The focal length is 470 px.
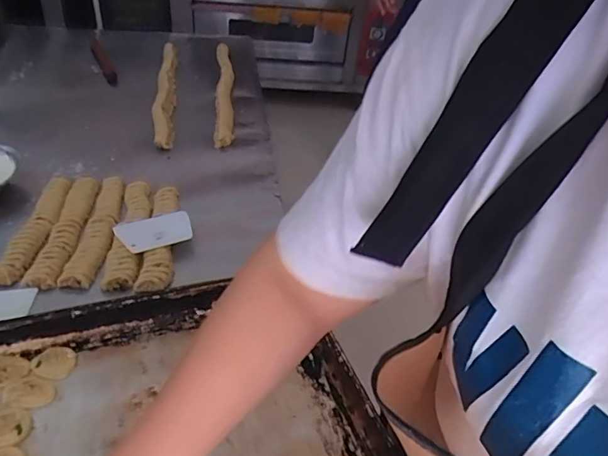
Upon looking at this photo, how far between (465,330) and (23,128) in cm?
136.2

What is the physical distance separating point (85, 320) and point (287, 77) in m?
2.497

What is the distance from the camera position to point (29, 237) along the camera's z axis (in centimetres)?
78.1

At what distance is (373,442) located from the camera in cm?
48.4

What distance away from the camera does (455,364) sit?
272mm

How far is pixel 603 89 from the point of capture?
19.4 cm

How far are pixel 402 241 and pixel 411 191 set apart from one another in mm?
31

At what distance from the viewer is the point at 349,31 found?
2.736m

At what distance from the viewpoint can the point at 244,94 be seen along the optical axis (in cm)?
135.3

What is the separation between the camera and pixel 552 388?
0.685 ft

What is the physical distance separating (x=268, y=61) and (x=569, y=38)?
2.786 meters

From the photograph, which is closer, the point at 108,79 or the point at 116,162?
the point at 116,162

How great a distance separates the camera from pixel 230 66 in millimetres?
1407

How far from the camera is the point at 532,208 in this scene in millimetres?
218

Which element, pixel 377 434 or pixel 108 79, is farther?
pixel 108 79

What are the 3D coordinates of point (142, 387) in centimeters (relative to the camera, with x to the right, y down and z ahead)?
(-18.4, 18.1, 52.9)

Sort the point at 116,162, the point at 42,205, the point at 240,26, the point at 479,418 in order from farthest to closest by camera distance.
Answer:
the point at 240,26 → the point at 116,162 → the point at 42,205 → the point at 479,418

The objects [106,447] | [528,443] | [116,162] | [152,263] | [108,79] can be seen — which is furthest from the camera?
[108,79]

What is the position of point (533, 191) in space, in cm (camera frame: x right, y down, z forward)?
(10.1, -1.6, 21.5)

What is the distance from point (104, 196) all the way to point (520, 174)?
84.3cm

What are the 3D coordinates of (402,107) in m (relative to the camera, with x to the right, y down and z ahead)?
(0.051, -0.063, 0.253)

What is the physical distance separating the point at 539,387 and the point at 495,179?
94mm

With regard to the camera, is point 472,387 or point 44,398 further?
point 44,398
